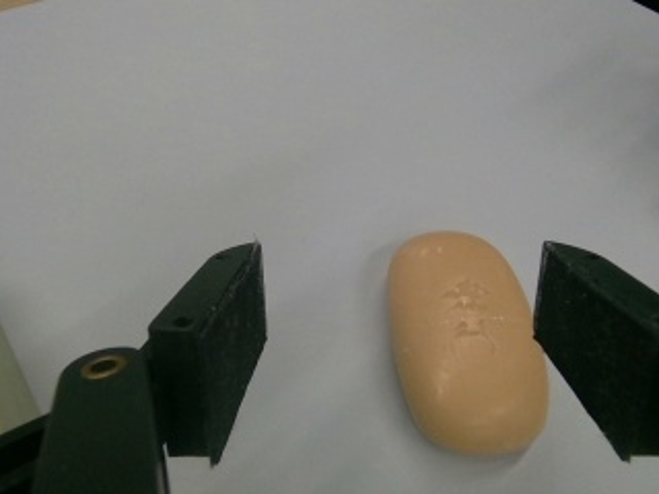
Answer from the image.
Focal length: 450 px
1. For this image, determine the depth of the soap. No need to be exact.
0.16 m
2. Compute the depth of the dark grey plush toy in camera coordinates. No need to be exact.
No dark grey plush toy in this image
